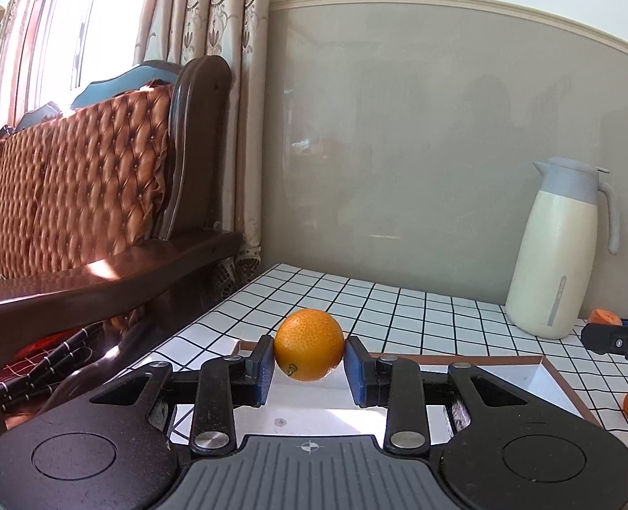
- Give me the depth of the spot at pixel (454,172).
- around 530 mm
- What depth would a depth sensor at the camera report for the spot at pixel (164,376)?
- around 85 mm
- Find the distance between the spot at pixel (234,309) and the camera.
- around 450 mm
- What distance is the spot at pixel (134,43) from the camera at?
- around 593 mm
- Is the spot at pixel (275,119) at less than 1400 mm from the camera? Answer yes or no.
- yes
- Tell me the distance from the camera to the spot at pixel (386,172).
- around 572 mm
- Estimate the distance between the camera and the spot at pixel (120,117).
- around 526 mm
